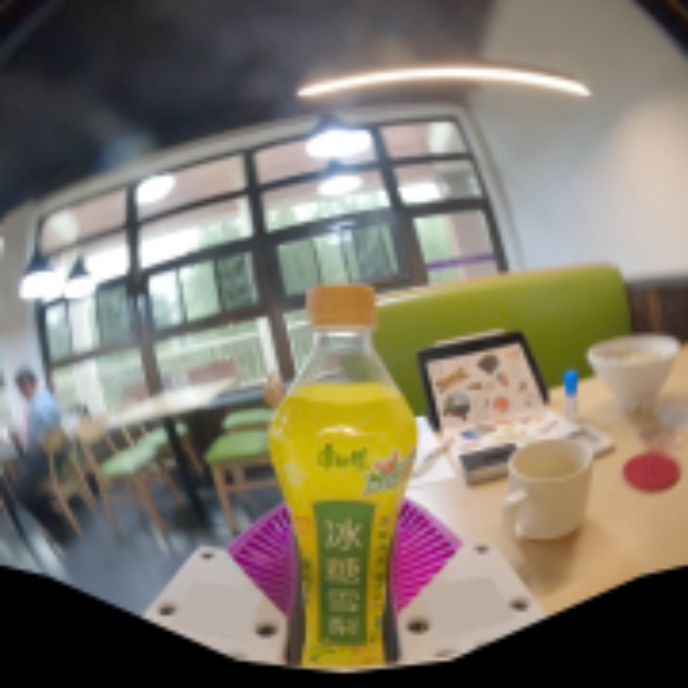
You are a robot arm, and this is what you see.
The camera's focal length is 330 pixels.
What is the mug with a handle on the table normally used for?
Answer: It is normally used for holding drinks.
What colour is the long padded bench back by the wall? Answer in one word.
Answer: Green
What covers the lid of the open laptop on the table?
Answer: An assortment of stickers or pictures
What distance separates point x=449, y=277 from the camera? In cm, please.
Answer: 309
How far is point x=63, y=384 from where the picture was taken? In cm, please.
Answer: 263
depth from camera for the white cup at x=548, y=487
In cm, please.
Answer: 21
How far away from the viewer does point x=139, y=479 sit? In cm, please.
Answer: 160
